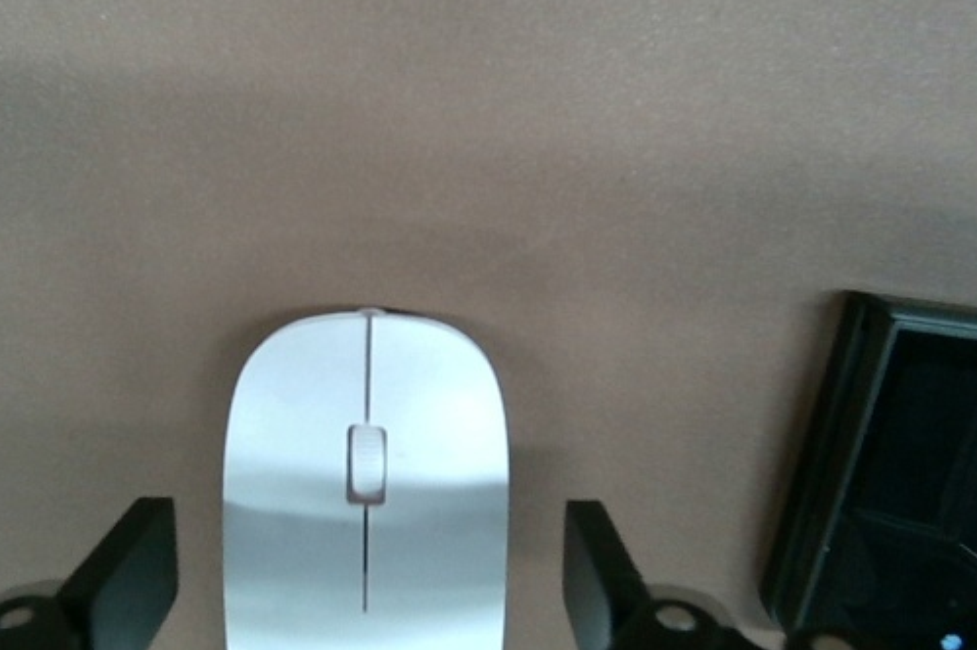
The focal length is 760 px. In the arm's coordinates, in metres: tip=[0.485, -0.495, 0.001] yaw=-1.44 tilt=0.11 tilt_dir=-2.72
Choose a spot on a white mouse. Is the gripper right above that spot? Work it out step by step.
White mouse: at (365, 517)
Where the gripper would land: (369, 557)
Error right in the picture ~ 0.000 m
Error up in the picture ~ 0.018 m
Picture right, in the arm's axes = (cos(yaw), sin(yaw)) = (cos(-1.44), sin(-1.44)) = (0.130, -0.991)
Picture up, in the arm's axes = (-sin(yaw), cos(yaw)) = (0.991, 0.130)
Move = error right * picture right + error up * picture up = 0.000 * (0.130, -0.991) + 0.018 * (0.991, 0.130) = (0.018, 0.002) m
New position = tip + move = (0.485, -0.495) + (0.018, 0.002) = (0.503, -0.493) m
Length of the move = sqrt(0.018**2 + 0.002**2) = 0.018 m
Lined up (within 0.02 m)? 0.018 < 0.02, so yes
